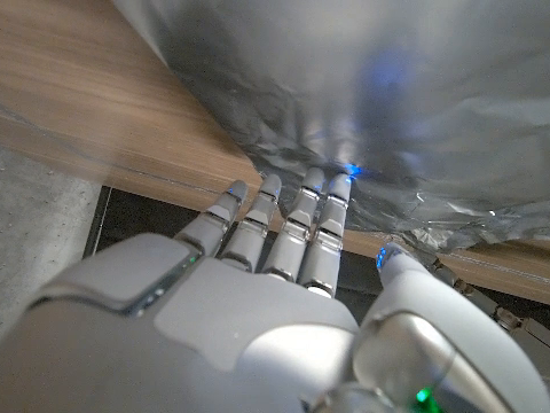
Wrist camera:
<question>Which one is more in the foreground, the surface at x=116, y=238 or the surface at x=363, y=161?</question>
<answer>That's the surface at x=363, y=161.</answer>
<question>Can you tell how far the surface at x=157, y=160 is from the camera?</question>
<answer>I'd estimate 29 cm.</answer>
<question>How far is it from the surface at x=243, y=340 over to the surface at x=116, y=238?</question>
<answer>About 70 cm, straight-line.</answer>
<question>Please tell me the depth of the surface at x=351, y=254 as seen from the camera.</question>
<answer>It's roughly 60 cm from the lens.</answer>
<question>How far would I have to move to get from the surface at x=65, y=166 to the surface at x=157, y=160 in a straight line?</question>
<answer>Roughly 34 cm in a straight line.</answer>
